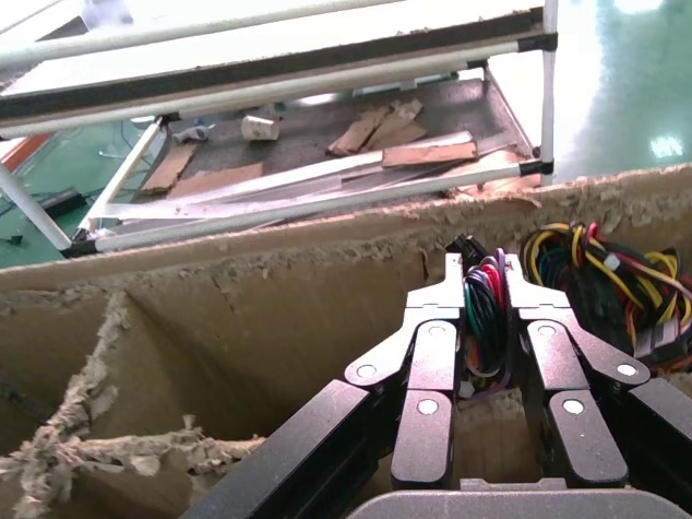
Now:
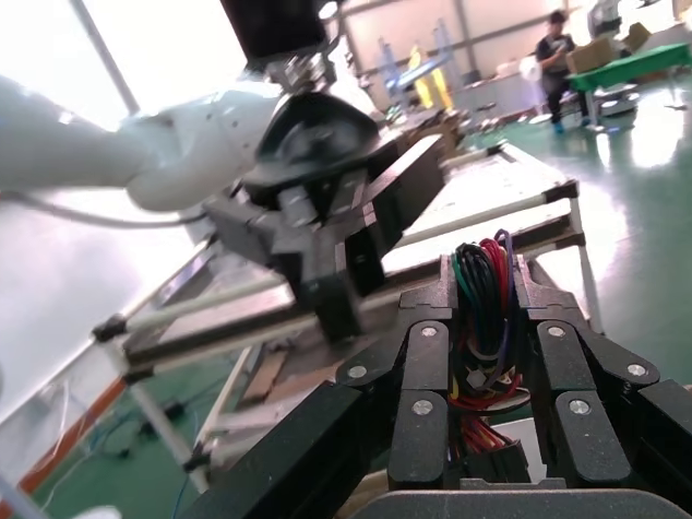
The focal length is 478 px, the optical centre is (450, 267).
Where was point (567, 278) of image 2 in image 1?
[523, 102]
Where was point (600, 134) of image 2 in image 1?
out of view
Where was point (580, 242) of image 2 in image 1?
[548, 45]
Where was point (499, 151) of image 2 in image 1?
out of view
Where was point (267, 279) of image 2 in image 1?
[149, 31]
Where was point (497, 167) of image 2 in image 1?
out of view
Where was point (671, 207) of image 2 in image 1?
[648, 51]
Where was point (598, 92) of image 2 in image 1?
out of view
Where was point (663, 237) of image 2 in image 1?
[631, 83]
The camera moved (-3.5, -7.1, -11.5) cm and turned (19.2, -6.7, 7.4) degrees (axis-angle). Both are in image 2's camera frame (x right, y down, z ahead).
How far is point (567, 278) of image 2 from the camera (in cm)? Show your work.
Same point in image 1: (523, 102)
Lens distortion: small
Corrected for the turn = (523, 102) rotated by (-19.2, 6.7, -7.4) degrees = (565, 255)
Disparity in y = 255 - 278 = -23 px
Pixels from centre = 255 - 267 = -12 px
Depth = (focal length * move down - pixels from centre * move ahead) / disparity = (478 * (-7.1) - (-12) * (-11.5)) / (-23) = (-3393.8 - 138) / (-23) = -3531.8 / (-23) = 153.6 cm
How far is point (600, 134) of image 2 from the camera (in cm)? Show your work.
Same point in image 1: out of view, so can't triangulate
Estimated depth: about 464.9 cm
